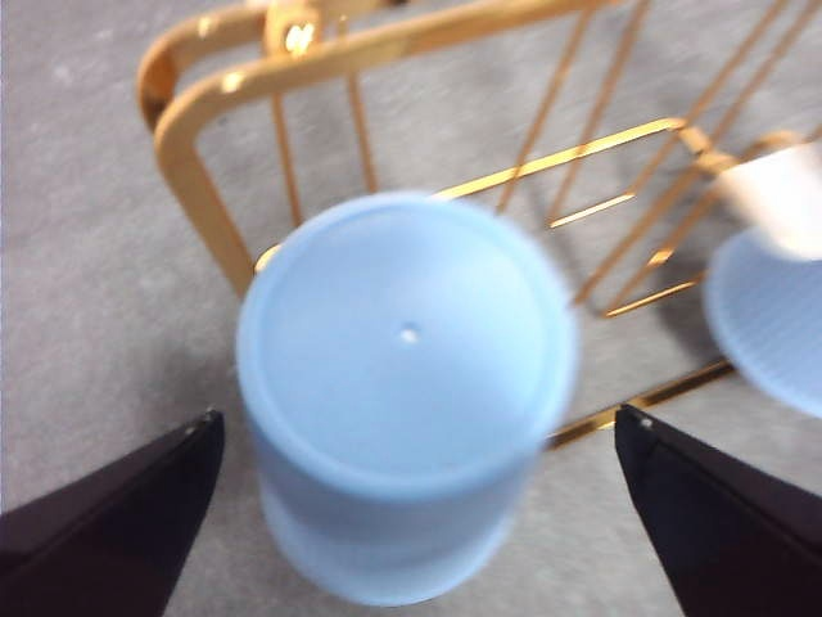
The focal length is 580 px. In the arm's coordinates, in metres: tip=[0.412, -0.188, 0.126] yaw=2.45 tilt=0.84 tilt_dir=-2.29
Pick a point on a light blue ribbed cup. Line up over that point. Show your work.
Light blue ribbed cup: pixel (406, 337)
Going straight down, the gripper lands at: (420, 427)
Gap right in the image ≈ -0.003 m
Gap up in the image ≈ 0.004 m
Image right, in the arm's axes = (cos(yaw), sin(yaw)) = (cos(2.45), sin(2.45)) = (-0.770, 0.638)
Image up, in the arm's axes = (-sin(yaw), cos(yaw)) = (-0.638, -0.770)
Move = gap right × image right + gap up × image up = -0.003 × (-0.770, 0.638) + 0.004 × (-0.638, -0.770) = (0.000, -0.005) m
New position = tip + move = (0.412, -0.188) + (0.000, -0.005) = (0.412, -0.193) m
Length of the move = √(0.000² + (-0.005)²) = 0.005 m
Lined up before the move (within 0.02 m)? 0.005 < 0.02, so yes
